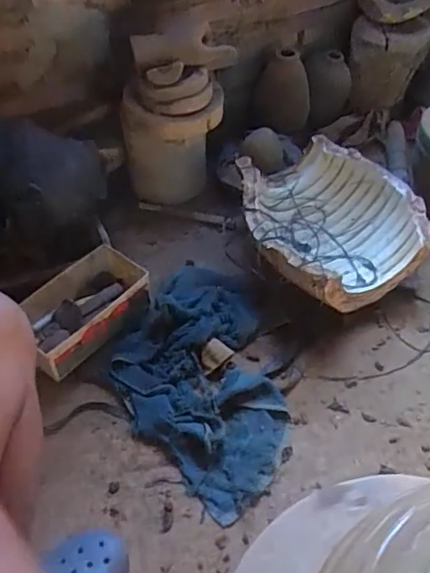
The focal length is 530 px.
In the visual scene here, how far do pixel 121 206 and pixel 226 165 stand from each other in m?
0.25

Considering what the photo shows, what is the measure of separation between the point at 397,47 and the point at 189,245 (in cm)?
66.9

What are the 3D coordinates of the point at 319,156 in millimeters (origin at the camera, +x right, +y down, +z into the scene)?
(215, -269, 1106)

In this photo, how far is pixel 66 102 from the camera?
1.11 m

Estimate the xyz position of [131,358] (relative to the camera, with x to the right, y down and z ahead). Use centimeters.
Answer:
(-14.7, 12.7, 93.2)

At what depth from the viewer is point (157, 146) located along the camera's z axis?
1084mm

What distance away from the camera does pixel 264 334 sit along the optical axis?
3.220 feet

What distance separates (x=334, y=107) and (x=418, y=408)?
2.448ft

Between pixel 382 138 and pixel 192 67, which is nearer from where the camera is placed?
pixel 192 67

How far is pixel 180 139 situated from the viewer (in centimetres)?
106.0

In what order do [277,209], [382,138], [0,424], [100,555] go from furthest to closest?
[382,138] > [277,209] > [100,555] > [0,424]

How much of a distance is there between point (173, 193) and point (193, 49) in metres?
0.29

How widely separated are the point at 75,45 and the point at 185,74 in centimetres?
23.0

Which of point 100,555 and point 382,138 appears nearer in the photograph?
point 100,555

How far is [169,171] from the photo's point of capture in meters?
1.11

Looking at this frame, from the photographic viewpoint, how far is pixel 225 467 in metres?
0.83

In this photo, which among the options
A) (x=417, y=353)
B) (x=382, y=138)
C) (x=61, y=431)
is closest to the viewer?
(x=61, y=431)

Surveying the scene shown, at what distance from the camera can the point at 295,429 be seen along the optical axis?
2.902 ft

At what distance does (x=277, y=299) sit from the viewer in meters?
1.01

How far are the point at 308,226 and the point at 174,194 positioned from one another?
11.47 inches

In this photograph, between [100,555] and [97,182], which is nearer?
[100,555]

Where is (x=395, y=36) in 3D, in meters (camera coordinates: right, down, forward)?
(0.412, -0.574, 1.231)

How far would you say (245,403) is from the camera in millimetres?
887
